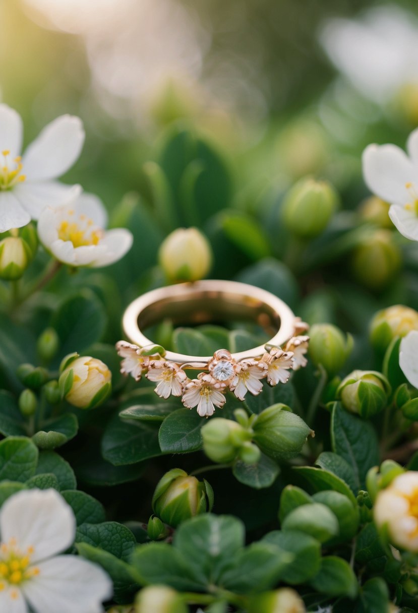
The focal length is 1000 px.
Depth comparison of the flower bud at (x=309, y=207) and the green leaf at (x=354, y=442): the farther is the flower bud.
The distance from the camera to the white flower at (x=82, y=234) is 5 in.
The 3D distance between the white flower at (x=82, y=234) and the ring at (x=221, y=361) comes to 1 in.
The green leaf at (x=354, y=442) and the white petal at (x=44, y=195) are 2 in apart.
